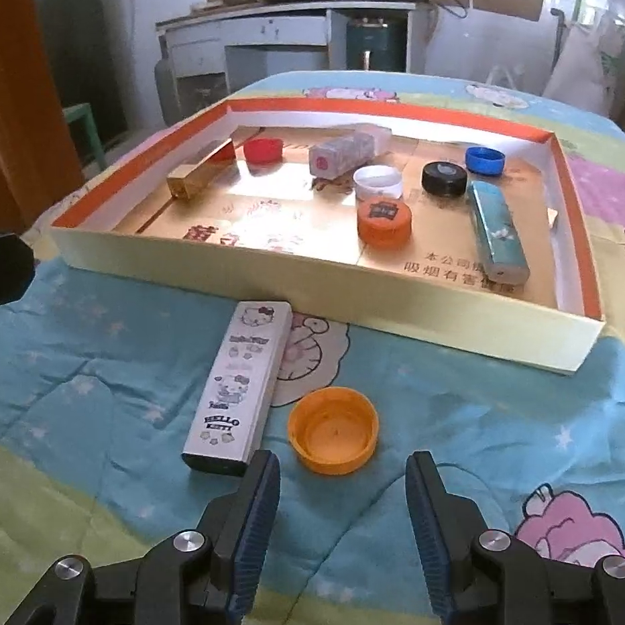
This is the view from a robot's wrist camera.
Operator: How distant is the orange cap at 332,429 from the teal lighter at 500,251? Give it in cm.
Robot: about 12.3 cm
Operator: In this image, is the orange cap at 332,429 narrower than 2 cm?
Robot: no
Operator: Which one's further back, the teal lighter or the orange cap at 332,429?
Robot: the teal lighter
